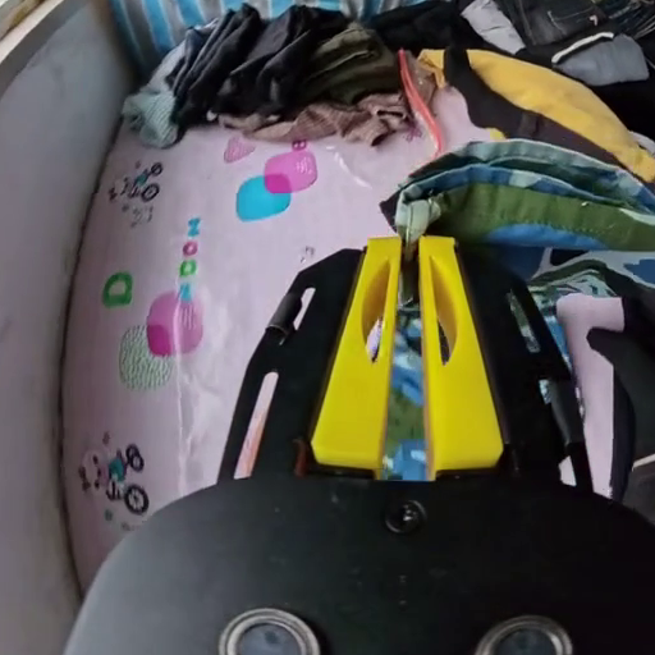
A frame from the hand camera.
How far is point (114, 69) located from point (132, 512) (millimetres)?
Around 1271 millimetres.
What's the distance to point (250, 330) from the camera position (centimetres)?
It's about 70.9 centimetres away.
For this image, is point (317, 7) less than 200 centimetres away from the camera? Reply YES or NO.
YES
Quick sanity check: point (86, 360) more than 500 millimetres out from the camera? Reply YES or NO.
YES
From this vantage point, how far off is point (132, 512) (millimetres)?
Its depth is about 626 millimetres.
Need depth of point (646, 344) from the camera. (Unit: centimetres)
About 49.6 centimetres from the camera.
